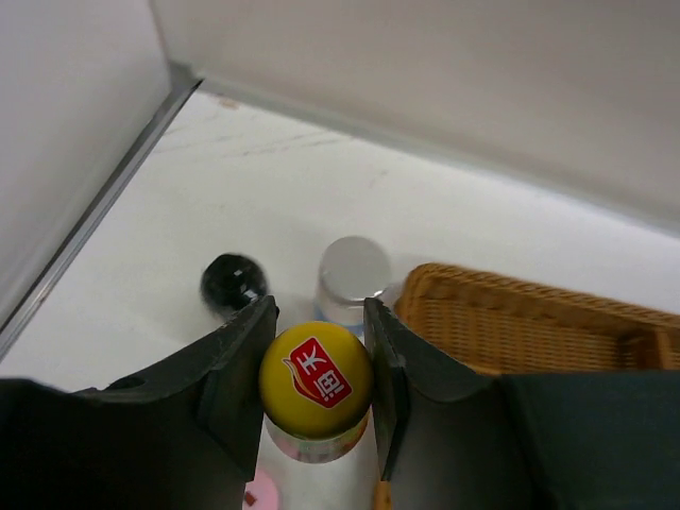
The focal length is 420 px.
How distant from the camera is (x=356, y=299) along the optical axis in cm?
32.0

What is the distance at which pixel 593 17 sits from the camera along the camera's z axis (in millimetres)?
392

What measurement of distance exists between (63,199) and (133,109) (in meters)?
0.169

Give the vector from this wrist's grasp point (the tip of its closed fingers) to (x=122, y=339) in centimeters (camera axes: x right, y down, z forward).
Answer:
(-21.7, 6.6, 28.6)

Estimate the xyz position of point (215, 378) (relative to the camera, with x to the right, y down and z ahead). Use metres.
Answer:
(-0.022, 0.022, 0.079)

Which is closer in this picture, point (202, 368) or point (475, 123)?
point (202, 368)

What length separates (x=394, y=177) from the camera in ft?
1.850

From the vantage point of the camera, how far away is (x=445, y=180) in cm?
57.0

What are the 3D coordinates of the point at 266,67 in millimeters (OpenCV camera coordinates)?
(-93, -272, 579)

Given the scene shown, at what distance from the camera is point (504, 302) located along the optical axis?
0.458m

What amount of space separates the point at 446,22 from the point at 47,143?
1.517 ft

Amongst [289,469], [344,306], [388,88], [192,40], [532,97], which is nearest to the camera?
[344,306]

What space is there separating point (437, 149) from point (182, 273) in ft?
1.275

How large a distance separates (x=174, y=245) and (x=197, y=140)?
0.540 feet

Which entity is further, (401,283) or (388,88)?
(388,88)

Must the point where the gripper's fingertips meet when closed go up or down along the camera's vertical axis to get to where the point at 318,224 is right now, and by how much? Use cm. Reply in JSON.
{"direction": "up", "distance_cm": 6.2}

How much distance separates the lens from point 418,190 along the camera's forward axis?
0.557 m

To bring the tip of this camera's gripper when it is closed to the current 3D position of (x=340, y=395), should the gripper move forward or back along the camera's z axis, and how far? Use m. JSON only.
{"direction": "back", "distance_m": 0.046}

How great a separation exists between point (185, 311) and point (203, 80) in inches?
14.91

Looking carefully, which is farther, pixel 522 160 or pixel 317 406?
pixel 522 160

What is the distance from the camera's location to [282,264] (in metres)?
0.491

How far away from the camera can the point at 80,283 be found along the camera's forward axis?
0.460 metres

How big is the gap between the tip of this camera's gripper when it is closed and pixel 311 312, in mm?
320

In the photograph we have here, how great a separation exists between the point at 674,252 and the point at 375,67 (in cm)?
46.7

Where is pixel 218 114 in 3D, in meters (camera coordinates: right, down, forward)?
(-0.163, -0.209, 0.589)

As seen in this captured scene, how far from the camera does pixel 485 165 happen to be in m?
0.593

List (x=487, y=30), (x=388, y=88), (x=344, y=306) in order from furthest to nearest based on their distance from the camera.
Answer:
(x=388, y=88) > (x=487, y=30) > (x=344, y=306)
